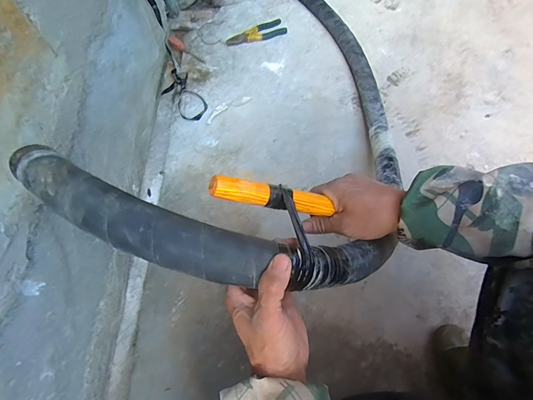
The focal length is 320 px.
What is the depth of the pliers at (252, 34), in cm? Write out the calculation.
Edges: (226, 44), (284, 26)
True size parallel to the image plane ≈ 19.2 cm
Size in pixels = √((284 - 226)² + (44 - 26)²) = 61 px
Depth = focal length × true size / size in pixels = 320 × 19.2 / 61 = 100.7 cm
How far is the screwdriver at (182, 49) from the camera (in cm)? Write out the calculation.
Edges: (168, 36), (205, 63)
True size parallel to the image plane ≈ 14.1 cm
Size in pixels = √((205 - 168)² + (63 - 36)²) = 46 px
Depth = focal length × true size / size in pixels = 320 × 14.1 / 46 = 98.1 cm
